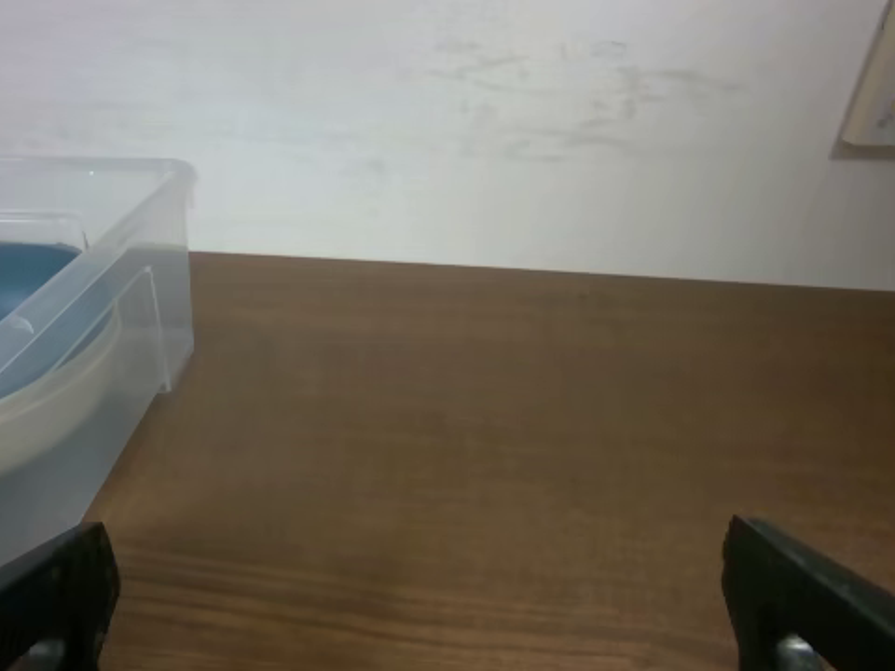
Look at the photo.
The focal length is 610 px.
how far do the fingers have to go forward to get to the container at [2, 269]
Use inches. 12.7 in.
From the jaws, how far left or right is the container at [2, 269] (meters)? 0.281 m left, more or less.
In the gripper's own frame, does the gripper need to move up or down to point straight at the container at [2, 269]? It's down in the gripper's frame.
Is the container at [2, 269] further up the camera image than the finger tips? Yes.
